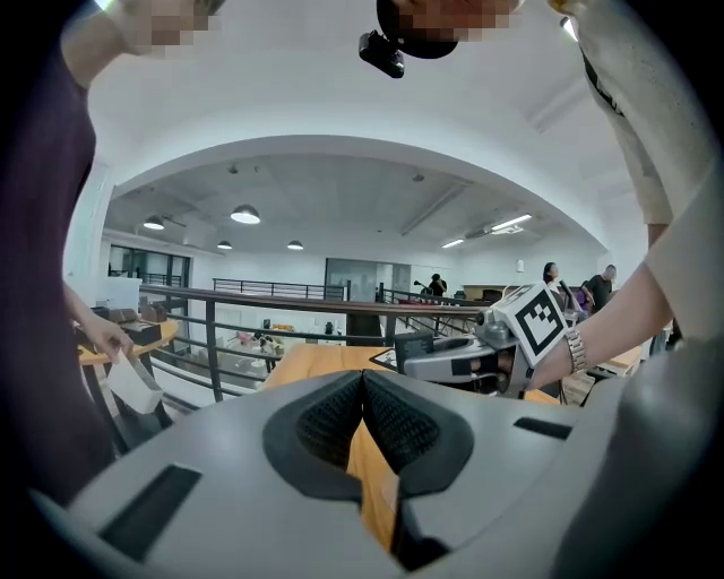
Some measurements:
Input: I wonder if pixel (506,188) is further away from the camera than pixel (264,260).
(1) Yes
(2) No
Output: 2
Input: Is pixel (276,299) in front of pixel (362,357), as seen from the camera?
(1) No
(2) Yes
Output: 1
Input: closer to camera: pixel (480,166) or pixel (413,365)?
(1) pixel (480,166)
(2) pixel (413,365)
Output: 2
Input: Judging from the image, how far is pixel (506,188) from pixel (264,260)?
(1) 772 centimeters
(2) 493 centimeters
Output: 1
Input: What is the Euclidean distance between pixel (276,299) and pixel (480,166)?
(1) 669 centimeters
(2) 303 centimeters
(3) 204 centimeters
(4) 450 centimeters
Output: 3
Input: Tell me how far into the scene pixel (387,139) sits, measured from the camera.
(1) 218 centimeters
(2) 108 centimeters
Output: 2
